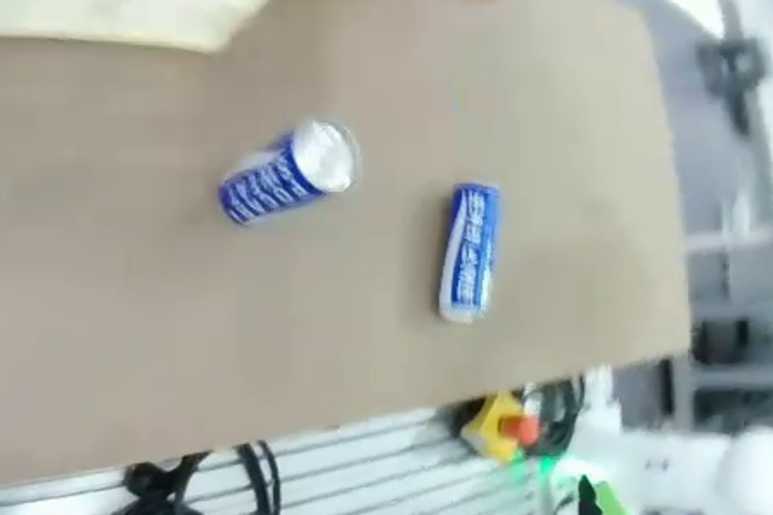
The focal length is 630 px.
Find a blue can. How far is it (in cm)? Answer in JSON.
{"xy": [476, 206], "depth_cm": 61.5}
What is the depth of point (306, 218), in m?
0.547
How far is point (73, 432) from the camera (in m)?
0.429
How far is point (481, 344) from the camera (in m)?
0.675
